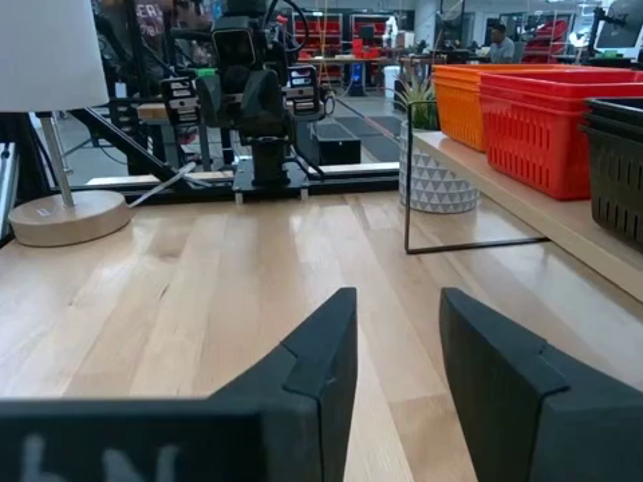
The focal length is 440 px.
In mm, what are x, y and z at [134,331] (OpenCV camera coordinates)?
(-165, 81, 406)

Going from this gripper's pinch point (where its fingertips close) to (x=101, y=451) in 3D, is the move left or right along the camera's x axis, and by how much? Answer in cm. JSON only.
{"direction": "left", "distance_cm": 3.9}

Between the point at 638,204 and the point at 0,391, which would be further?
the point at 0,391

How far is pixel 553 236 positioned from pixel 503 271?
24.5 cm

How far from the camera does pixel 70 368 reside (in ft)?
1.20

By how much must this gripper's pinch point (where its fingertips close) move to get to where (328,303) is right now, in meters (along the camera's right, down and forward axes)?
(-0.019, -0.005, -0.010)

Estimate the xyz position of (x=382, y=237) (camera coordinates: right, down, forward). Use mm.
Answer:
(80, -4, 568)

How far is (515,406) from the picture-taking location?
0.07 metres

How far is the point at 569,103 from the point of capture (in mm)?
237

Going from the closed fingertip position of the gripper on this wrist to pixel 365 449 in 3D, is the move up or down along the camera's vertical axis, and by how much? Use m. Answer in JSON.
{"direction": "down", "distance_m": 0.114}

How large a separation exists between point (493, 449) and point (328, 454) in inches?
1.18

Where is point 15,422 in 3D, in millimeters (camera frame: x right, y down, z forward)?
(-25, 15, 38)

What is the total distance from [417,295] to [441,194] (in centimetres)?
23.0

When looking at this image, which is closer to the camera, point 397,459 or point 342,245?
point 397,459

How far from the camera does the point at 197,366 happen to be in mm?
359

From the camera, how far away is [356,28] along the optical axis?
4.66 meters

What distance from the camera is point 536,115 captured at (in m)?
0.27

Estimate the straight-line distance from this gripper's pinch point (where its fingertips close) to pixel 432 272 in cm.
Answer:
38.4

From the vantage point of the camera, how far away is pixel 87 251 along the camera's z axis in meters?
0.56

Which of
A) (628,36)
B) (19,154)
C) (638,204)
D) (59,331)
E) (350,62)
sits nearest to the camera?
(638,204)

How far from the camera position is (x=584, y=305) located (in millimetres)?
404

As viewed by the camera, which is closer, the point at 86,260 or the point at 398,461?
the point at 398,461

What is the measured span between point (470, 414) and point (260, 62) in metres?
0.52

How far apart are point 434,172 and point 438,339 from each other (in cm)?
30.3

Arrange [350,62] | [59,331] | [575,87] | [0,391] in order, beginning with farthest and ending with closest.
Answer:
[350,62] > [59,331] > [0,391] > [575,87]

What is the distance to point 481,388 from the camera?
0.08 meters

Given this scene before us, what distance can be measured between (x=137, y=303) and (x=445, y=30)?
465.3 cm
